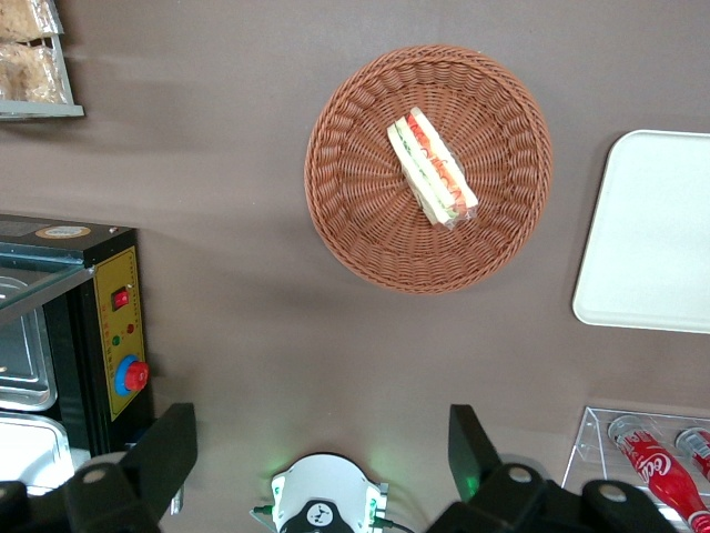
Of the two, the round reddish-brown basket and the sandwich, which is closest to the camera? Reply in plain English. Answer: Going with the sandwich.
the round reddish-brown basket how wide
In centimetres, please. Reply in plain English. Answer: Just about 29.1cm.
